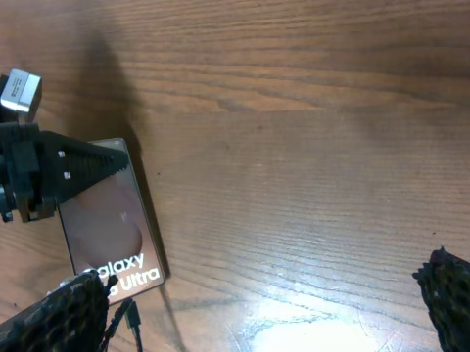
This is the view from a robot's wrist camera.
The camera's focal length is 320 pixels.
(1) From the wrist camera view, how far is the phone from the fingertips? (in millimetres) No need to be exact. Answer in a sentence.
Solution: Right now, the phone is 266 millimetres from the gripper tips.
